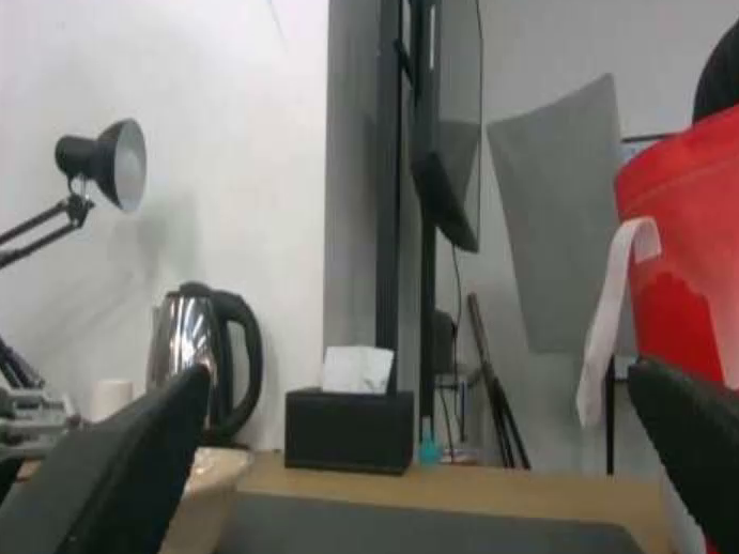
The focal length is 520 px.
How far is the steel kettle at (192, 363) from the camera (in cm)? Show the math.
True size ≈ 19.6 cm
Opposite edges: (148, 358), (262, 371)
Apparent size = √((262 - 148)² + (371 - 358)²) = 115 px
Depth = focal length × true size / apparent size = 520 × 19.6 / 115 = 88.6 cm
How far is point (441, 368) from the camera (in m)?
1.996
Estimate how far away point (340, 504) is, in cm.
65.6
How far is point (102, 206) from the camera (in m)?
1.089
